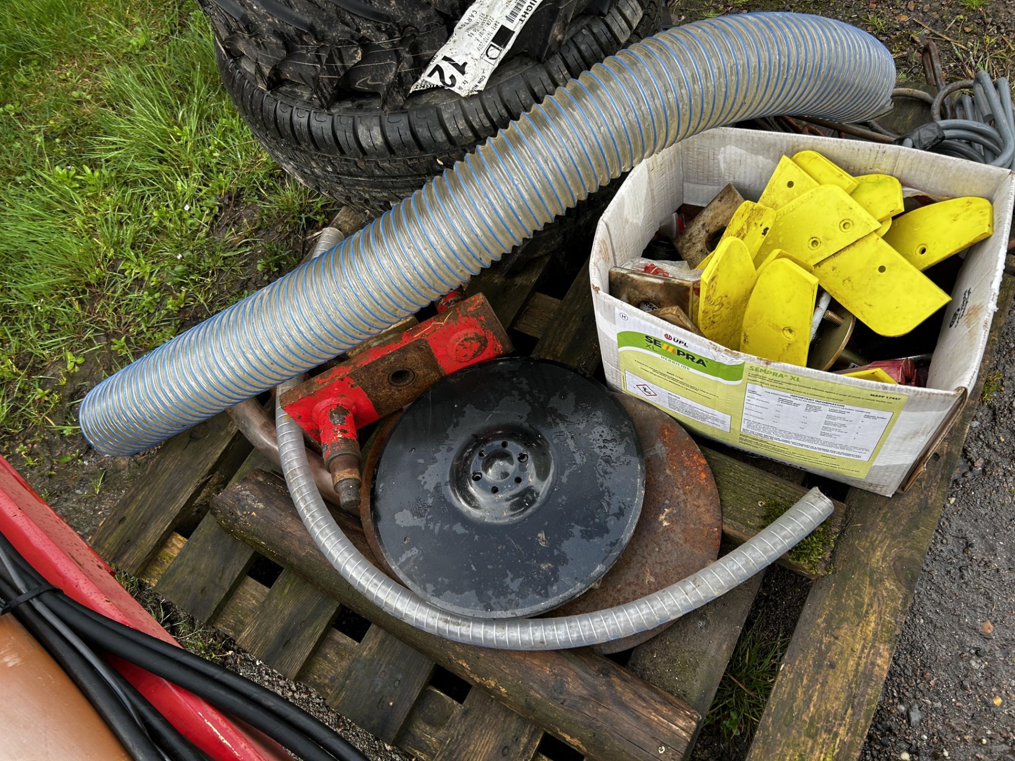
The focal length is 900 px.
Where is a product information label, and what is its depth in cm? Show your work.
Position in the image: (754, 401)
Edges: (620, 354), (882, 444)
Size in the image = √((882 - 620)² + (444 - 354)²) = 277 px
Real size ≈ 35.5 cm
Depth = focal length · real size / size in the image = 900 · 35.5 / 277 = 115.3 cm
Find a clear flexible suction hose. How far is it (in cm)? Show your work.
Position in the image: (495, 208)
Edges: (86, 427), (848, 25)
Size in the image = √((848 - 86)² + (427 - 25)²) = 862 px
Real size ≈ 116.7 cm
Depth = focal length · real size / size in the image = 900 · 116.7 / 862 = 121.8 cm
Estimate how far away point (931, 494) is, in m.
1.253
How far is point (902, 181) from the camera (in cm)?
123.2
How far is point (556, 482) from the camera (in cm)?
127.5
